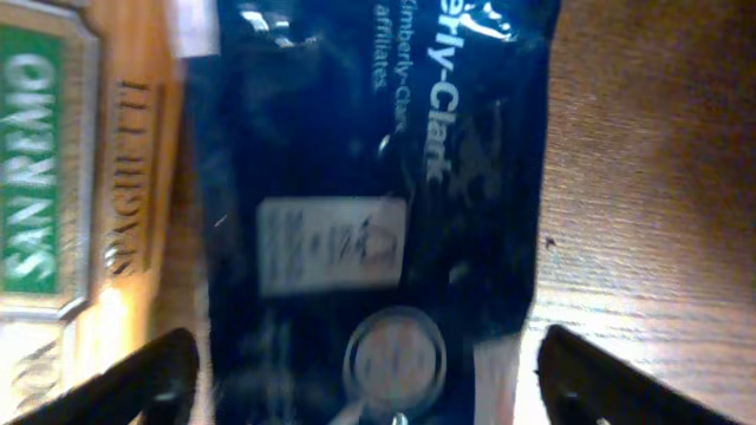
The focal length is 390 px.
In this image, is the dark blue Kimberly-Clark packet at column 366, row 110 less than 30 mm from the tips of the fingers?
no

